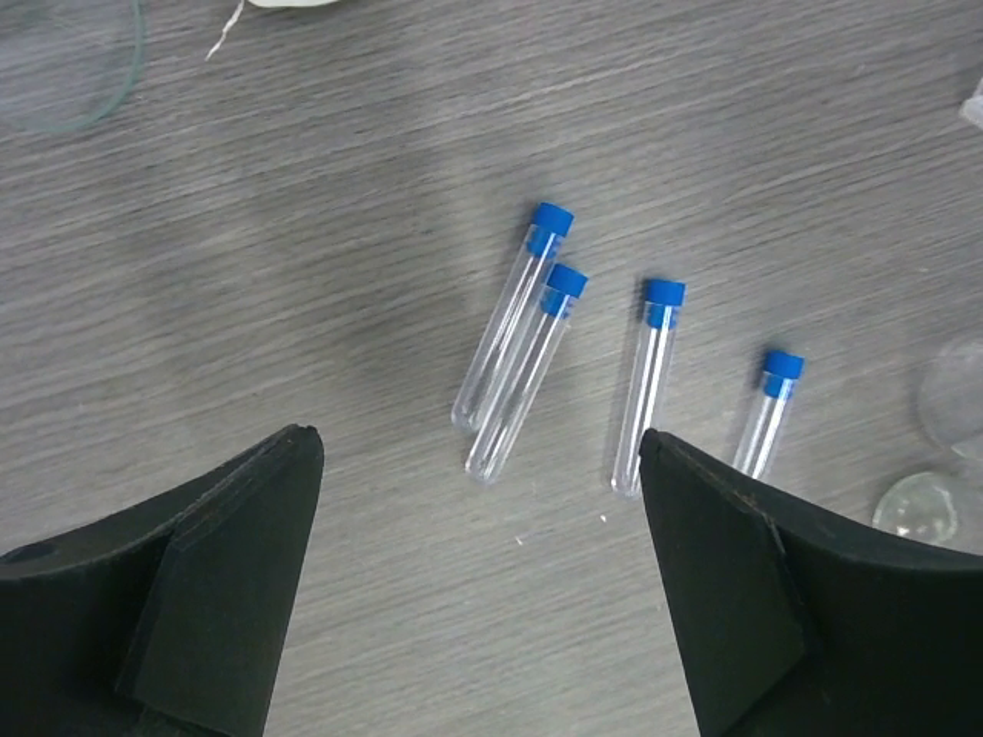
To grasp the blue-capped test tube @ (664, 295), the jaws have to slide right.
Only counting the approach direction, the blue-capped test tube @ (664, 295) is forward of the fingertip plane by 3.0 in.
